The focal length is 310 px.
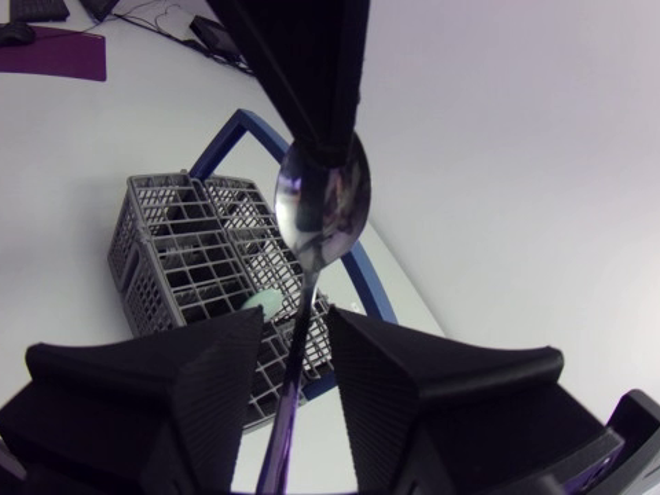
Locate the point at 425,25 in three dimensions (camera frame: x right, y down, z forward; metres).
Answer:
(0.255, -0.545, 0.610)

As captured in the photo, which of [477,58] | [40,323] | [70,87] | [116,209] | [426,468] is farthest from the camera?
[477,58]

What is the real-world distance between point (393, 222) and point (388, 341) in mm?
728

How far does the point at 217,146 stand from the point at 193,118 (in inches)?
14.93

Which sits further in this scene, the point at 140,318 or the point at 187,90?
the point at 187,90

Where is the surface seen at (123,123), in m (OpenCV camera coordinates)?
(-0.332, -0.200, 0.396)

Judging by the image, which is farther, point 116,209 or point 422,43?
point 422,43

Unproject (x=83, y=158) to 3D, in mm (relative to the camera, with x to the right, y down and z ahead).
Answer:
(-327, -116, 309)

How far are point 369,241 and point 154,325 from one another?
0.568m

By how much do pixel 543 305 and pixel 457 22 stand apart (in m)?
0.697

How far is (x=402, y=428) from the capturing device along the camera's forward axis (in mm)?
45

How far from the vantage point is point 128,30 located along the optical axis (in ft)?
1.860

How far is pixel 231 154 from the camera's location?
0.559 metres

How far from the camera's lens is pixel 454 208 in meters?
0.685

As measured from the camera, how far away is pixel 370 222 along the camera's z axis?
80.8cm

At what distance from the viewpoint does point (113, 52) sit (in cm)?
47.4

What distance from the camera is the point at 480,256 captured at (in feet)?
2.195

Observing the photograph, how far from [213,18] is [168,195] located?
126.3cm

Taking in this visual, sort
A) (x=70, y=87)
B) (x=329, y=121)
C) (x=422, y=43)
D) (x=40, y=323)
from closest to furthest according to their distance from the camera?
1. (x=329, y=121)
2. (x=40, y=323)
3. (x=70, y=87)
4. (x=422, y=43)

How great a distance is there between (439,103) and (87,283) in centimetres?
75.0

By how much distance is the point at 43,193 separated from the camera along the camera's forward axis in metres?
0.244

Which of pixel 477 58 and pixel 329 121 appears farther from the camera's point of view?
pixel 477 58

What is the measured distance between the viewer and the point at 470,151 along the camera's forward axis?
0.638 metres
